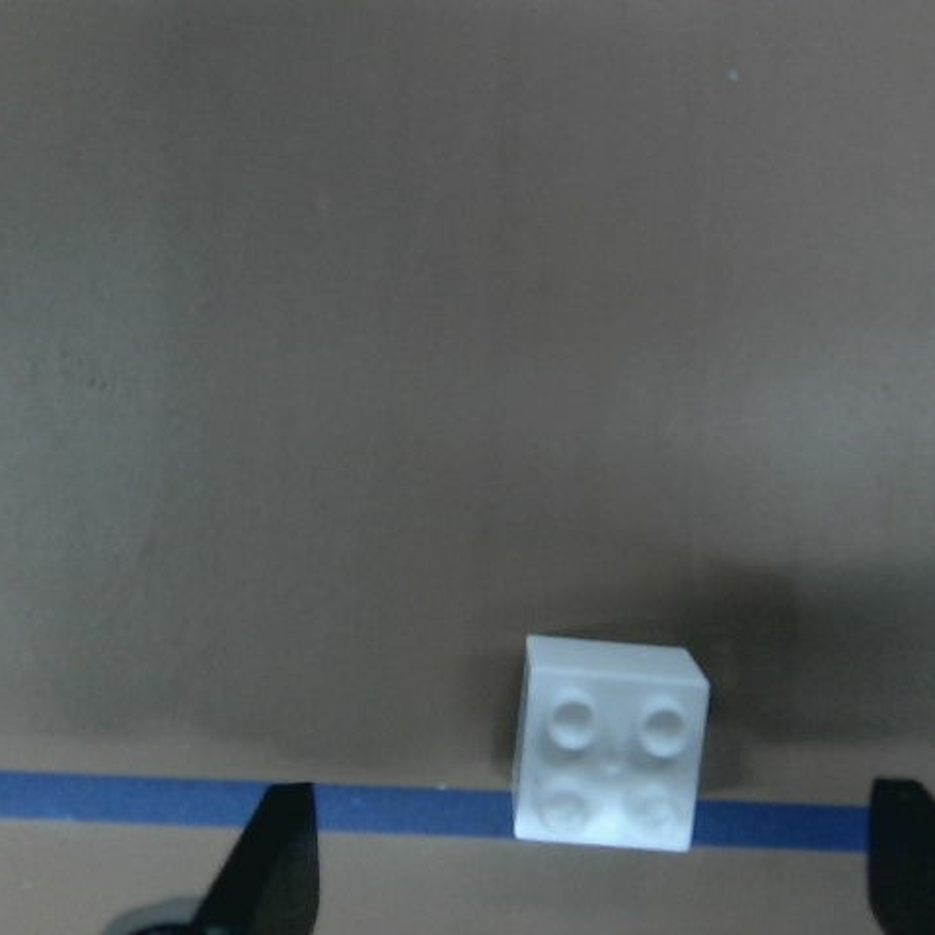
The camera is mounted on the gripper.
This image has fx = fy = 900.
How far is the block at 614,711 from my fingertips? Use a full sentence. The gap from the gripper tips to the block at 614,711 is around 1.7cm.
